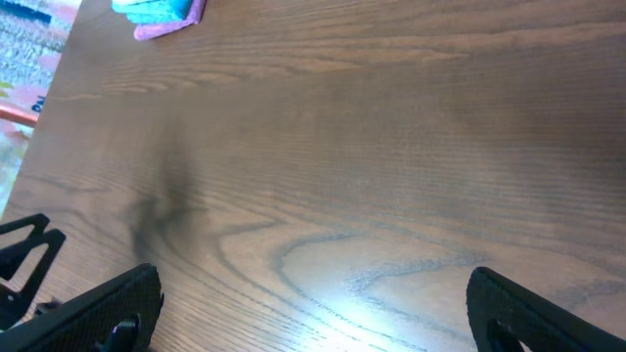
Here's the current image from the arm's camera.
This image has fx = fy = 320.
Could you estimate how far point (230, 275) is from the camera? Reply in plain English. Answer: It's roughly 36.3 centimeters from the lens.
Point (157, 69) farther than point (383, 65) by? Reply in plain English. Answer: Estimated 22.0 centimeters.
Is the separation between point (280, 197) and the camera under 80 centimeters? Answer yes or no. Answer: yes
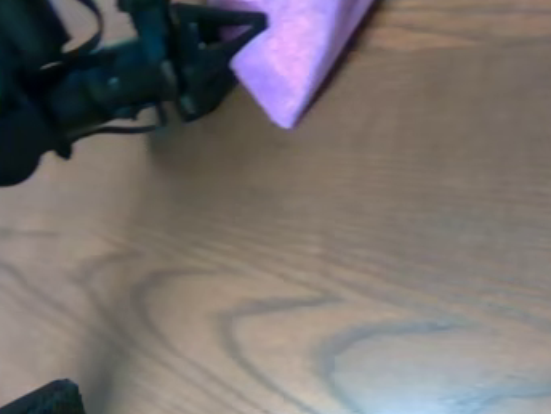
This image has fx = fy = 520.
Could you estimate how far point (354, 344) is from the camera? Reply in plain English. Answer: It's roughly 32.1 centimeters from the lens.
Point (40, 89) farther than point (434, 238) by? Reply in plain English. Answer: Estimated 9.4 centimeters.
Is the separation between point (186, 190) and the camera under 30 centimeters? Answer yes or no. Answer: no
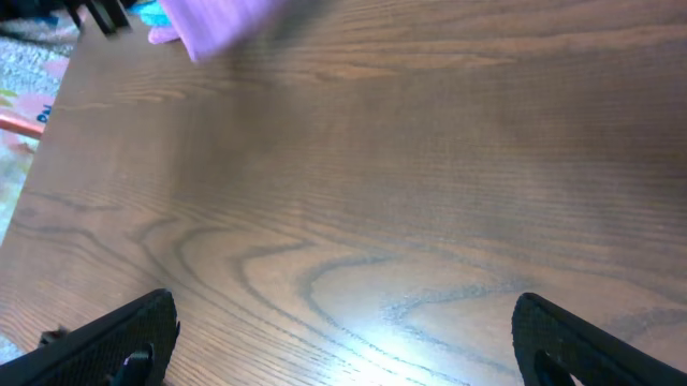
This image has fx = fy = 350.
Could you estimate how far point (444, 318) is from the camera? Reply in plain English. Answer: It's roughly 26.7 centimeters from the lens.
Point (96, 196) farther than point (296, 43) by? Reply in plain English. Answer: Estimated 15.7 centimeters.
Is the separation between point (497, 50) and the camera under 62 centimeters? Answer yes or no. Answer: yes
